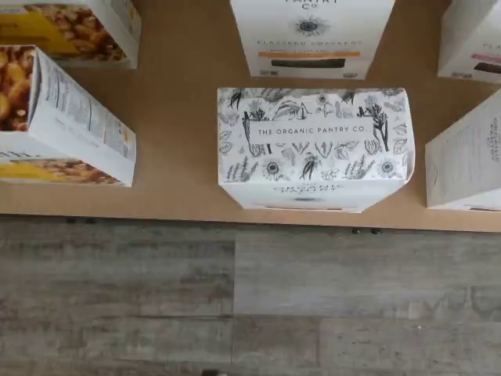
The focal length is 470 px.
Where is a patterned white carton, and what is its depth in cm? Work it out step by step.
Pixel: (301, 149)
Opposite edges: (218, 149), (414, 150)
Span in the image = √((414 − 218)² + (150 − 149)²) = 196 px
Real span ≈ 12.2 cm
Depth = focal length × real span ÷ span in the image = 470 × 12.2 ÷ 196 = 29.3 cm
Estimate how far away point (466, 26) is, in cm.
40.6
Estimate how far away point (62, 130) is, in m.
0.332
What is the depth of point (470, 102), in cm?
48.0
